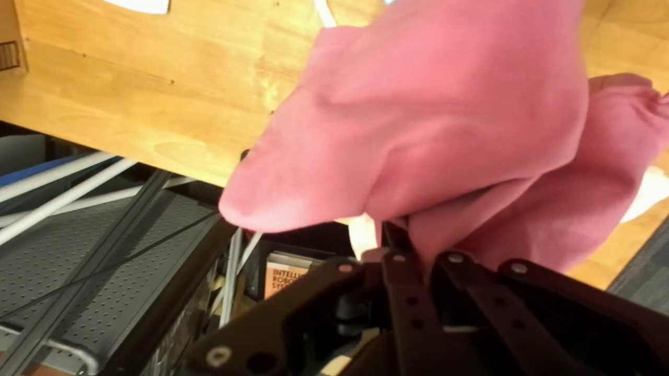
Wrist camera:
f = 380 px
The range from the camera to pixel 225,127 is 58.6 centimeters.
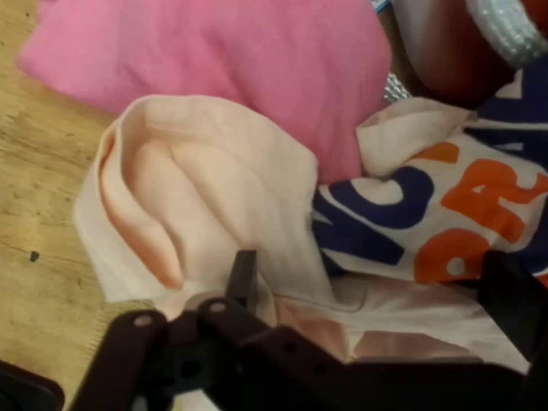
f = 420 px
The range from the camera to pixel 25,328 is 24.9 centimeters.
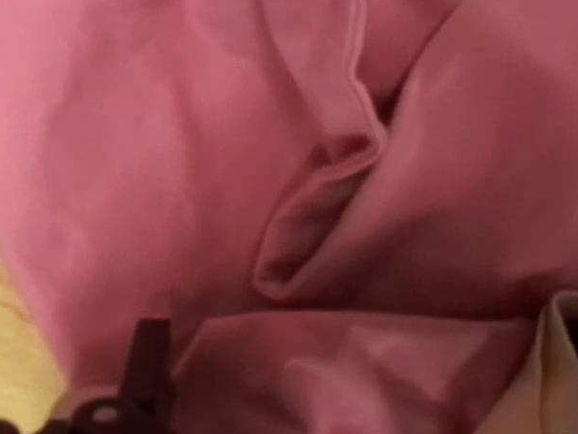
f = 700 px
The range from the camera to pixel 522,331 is 18.6 centimeters.
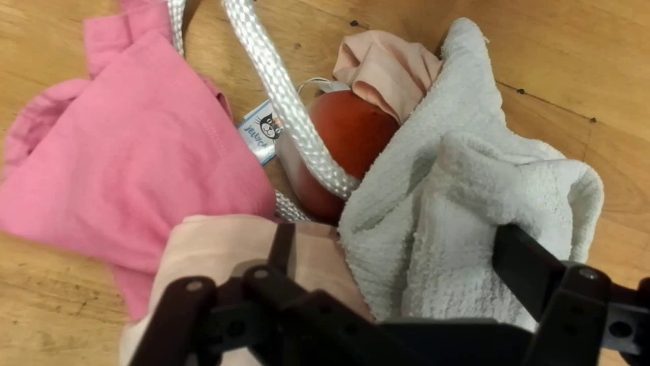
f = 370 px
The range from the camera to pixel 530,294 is 13.3 centimeters.
